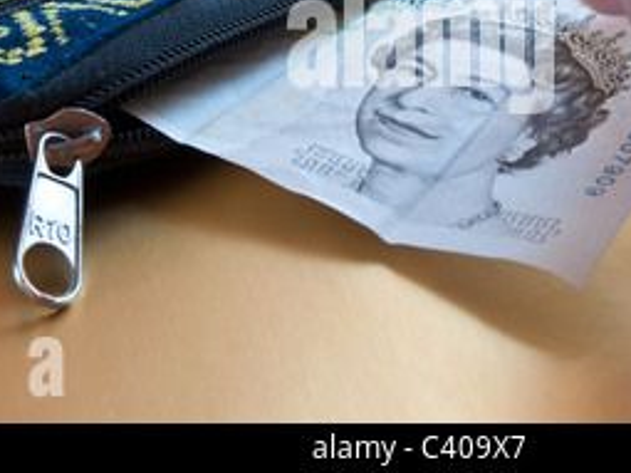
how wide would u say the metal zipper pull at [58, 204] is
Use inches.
~0.3 inches
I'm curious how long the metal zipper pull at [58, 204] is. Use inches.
~1.0 inches
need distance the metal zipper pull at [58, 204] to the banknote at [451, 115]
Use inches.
~2.4 inches
